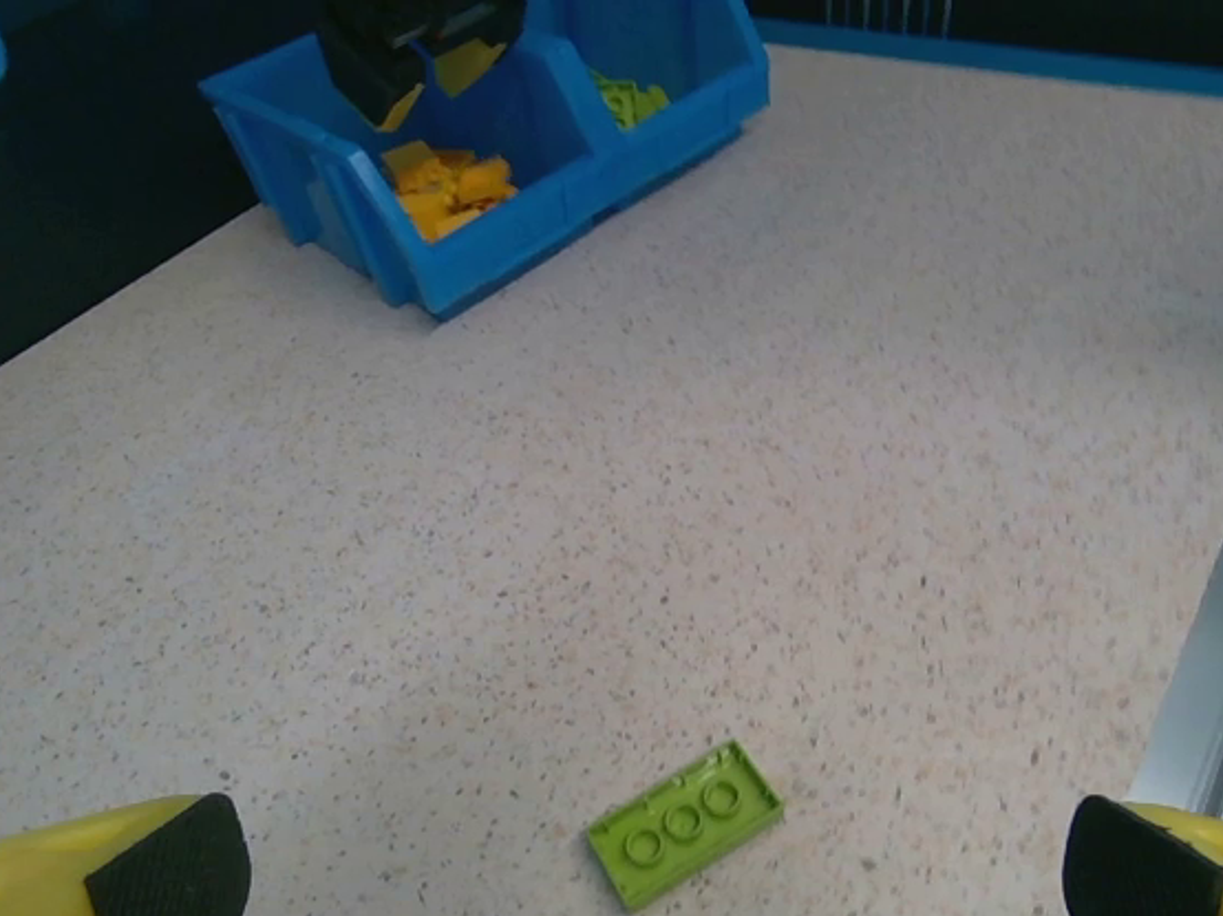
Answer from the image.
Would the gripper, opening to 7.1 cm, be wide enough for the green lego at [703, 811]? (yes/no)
Yes.
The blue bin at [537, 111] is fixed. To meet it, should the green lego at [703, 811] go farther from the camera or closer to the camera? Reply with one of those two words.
farther
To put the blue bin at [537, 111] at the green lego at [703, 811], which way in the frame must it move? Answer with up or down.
down
